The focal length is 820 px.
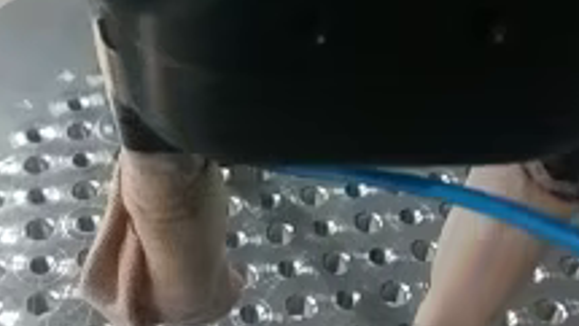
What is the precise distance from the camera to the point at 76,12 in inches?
12.87

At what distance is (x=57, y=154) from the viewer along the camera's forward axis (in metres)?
0.270

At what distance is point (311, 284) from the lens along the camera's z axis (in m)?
0.237

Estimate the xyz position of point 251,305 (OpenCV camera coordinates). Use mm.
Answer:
(-11, 41, 231)

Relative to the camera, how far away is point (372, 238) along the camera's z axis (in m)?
0.251

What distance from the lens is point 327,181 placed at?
0.267 meters

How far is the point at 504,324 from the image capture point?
229mm

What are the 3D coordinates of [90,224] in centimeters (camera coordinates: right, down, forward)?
(-6.1, 1.9, 25.0)

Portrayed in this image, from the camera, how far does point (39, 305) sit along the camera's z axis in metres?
0.227

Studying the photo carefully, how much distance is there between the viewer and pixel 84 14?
32.6 centimetres

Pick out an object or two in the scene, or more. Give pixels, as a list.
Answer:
- blue cable (574,249)
